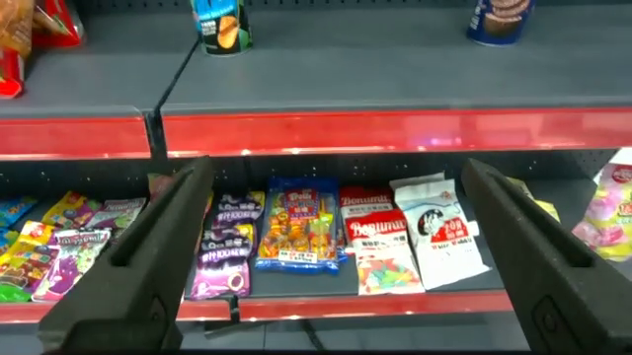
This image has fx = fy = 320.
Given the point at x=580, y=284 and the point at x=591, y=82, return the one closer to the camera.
point at x=580, y=284
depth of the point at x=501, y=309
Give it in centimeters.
64.4
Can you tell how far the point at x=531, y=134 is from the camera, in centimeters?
31.6
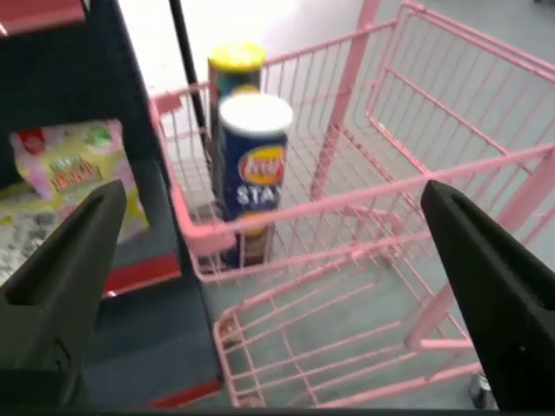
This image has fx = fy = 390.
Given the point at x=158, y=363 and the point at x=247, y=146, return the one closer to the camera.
point at x=247, y=146
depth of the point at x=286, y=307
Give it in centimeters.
108.8
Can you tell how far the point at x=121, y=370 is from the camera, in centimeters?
90.6
